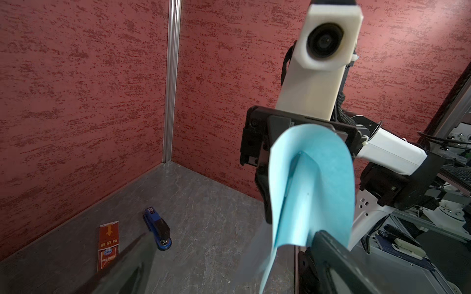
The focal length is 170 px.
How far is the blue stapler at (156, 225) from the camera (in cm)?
55.8
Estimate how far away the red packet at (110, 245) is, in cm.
45.9
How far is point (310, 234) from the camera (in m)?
0.09
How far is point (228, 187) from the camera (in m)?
0.85
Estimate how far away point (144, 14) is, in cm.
58.1
